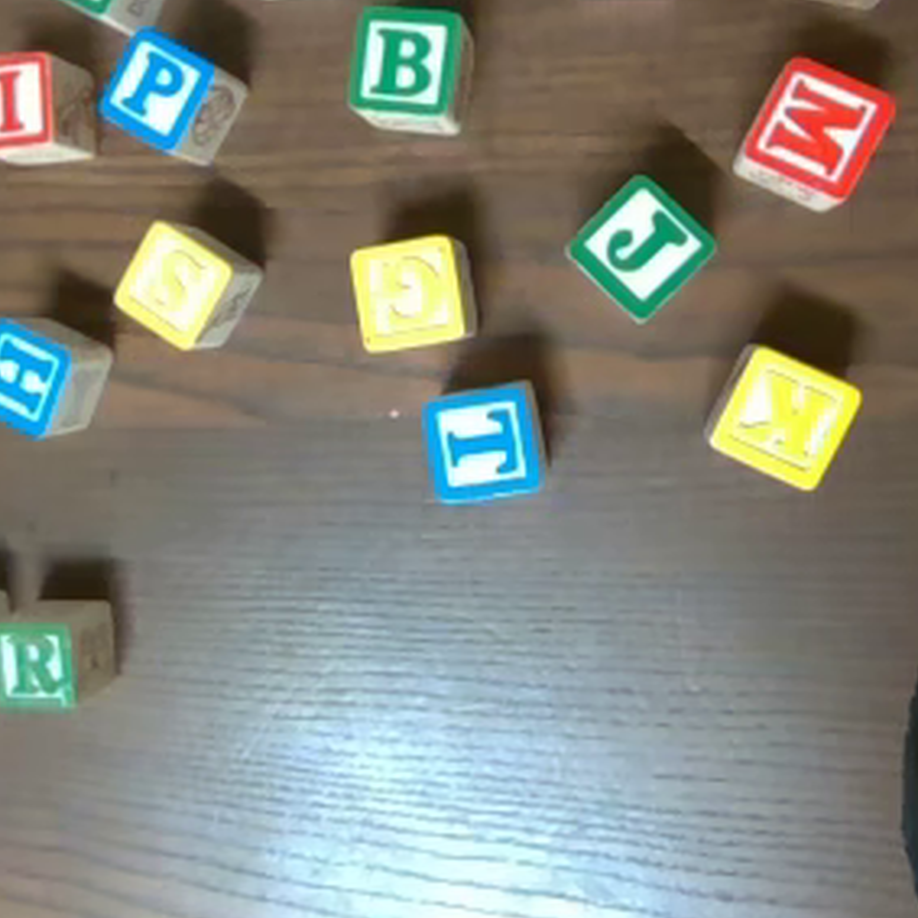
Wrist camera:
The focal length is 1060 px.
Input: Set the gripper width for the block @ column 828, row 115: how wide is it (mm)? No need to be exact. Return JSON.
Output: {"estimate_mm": 30}
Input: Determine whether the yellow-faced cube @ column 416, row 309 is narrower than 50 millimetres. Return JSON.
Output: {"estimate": true}
